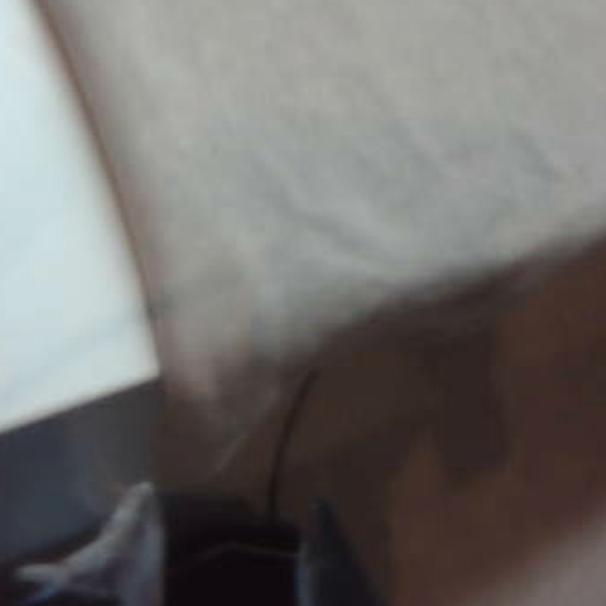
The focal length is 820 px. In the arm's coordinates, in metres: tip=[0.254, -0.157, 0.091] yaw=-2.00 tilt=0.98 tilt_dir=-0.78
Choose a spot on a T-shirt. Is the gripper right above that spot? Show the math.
T-shirt: pixel (439, 31)
Where the gripper would land: (92, 523)
Offset right in the image: about 0.078 m
Offset up in the image: about 0.126 m
Image right, in the arm's axes = (cos(yaw), sin(yaw)) = (cos(-2.00), sin(-2.00)) = (-0.416, -0.909)
Image up, in the arm's axes = (-sin(yaw), cos(yaw)) = (0.909, -0.416)
Move = offset right * image right + offset up * image up = 0.078 * (-0.416, -0.909) + 0.126 * (0.909, -0.416) = (0.082, -0.123) m
Target = tip + move = (0.254, -0.157) + (0.082, -0.123) = (0.336, -0.280) m
Length of the move = sqrt(0.082^2 + (-0.123)^2) = 0.148 m
Lined up (within 0.02 m)? 0.148 >= 0.02, so no
